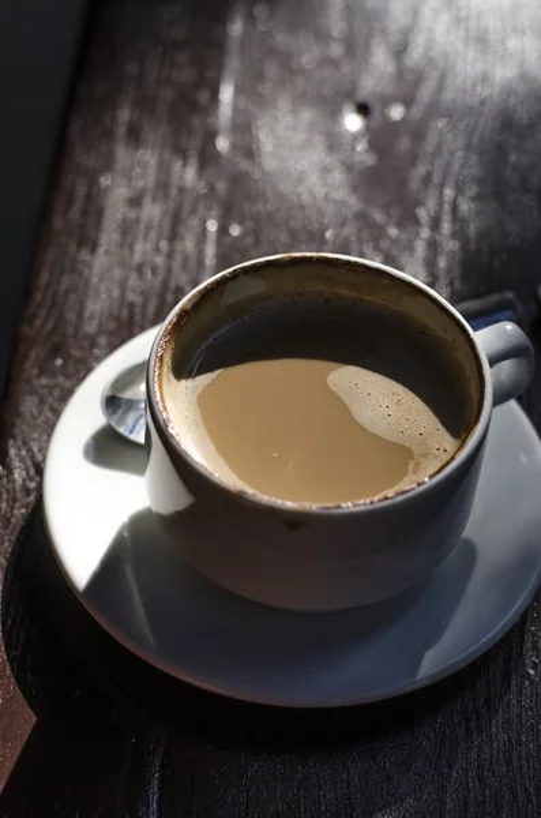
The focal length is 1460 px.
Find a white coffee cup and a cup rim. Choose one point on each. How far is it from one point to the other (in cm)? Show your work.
White coffee cup: at (323, 532), depth ~ 36.7 cm
Cup rim: at (295, 506), depth ~ 36.6 cm
Difference in the image plane ~ 1.0 cm
Depth difference = 36.7 - 36.6 = 0.1 cm
Distance = sqrt(difference in the image plane**2 + depth difference**2) = sqrt(1.0**2 + 0.1**2) = 1.0 cm
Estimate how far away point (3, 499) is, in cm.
45.3
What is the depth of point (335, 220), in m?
0.55
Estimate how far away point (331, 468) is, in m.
0.40
